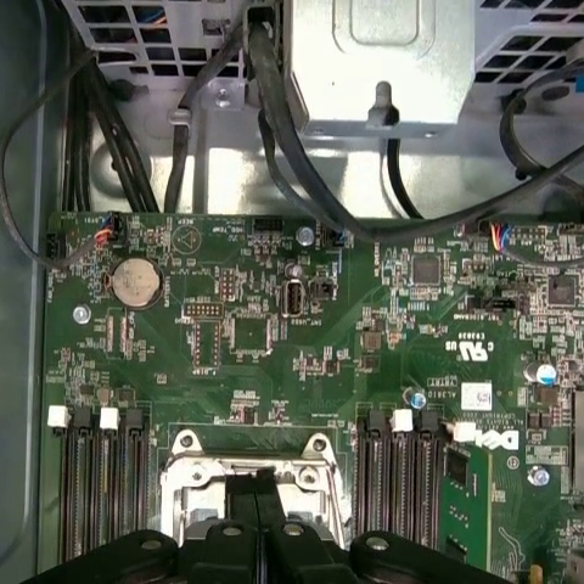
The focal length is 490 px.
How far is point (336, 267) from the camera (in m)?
0.206
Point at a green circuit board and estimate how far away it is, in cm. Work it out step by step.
Location: (257, 333)
Edges: (44, 390), (572, 403)
Span in the image = sqrt((572 - 44)^2 + (403 - 390)^2) = 528 px
Physical span: about 22.5 cm
Distance from the camera = focal length * physical span / span in the image = 490 * 22.5 / 528 = 20.9 cm
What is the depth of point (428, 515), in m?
0.197
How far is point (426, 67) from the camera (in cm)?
12.5
